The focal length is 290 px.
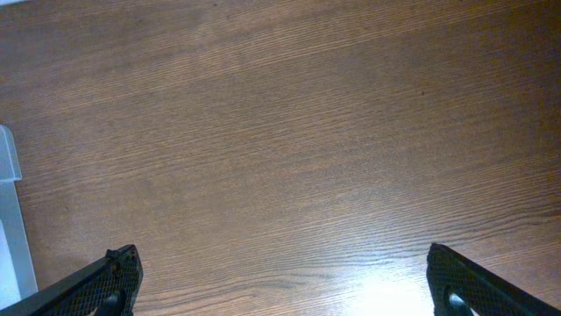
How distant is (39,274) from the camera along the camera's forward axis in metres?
0.34

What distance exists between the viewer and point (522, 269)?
1.127 ft

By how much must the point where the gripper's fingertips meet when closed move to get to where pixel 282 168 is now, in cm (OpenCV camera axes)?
(0.6, -2.1, 25.4)

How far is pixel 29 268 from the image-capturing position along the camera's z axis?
0.34m

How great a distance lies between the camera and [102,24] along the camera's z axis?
35.6cm

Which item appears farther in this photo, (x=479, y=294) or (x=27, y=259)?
(x=27, y=259)

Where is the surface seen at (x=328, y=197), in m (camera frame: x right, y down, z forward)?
(0.061, 0.050, 0.347)

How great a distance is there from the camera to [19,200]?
344 mm

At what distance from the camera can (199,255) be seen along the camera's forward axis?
0.34 m

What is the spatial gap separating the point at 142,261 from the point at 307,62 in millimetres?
316

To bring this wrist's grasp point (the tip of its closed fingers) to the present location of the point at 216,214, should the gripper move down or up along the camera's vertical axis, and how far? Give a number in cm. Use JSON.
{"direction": "down", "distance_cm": 3.5}

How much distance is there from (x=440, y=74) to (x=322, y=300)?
1.037 feet

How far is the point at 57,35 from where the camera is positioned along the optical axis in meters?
0.35

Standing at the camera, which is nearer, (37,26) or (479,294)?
(479,294)

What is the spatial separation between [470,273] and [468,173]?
13.15 inches

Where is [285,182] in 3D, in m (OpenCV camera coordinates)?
(0.009, 0.031, 0.348)

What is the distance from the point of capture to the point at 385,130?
1.153 feet

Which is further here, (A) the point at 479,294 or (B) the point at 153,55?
(B) the point at 153,55

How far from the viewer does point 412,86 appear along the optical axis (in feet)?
1.16

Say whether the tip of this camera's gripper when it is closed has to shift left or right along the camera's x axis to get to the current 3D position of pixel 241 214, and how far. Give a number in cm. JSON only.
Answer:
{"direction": "left", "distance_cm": 4.4}

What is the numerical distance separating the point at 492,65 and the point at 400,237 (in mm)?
247

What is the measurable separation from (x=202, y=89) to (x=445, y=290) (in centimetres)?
33.0

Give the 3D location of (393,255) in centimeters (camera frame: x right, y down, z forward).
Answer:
(14.0, 12.0, 34.4)

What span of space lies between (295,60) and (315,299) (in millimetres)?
294

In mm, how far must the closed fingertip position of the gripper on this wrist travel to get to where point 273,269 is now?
267
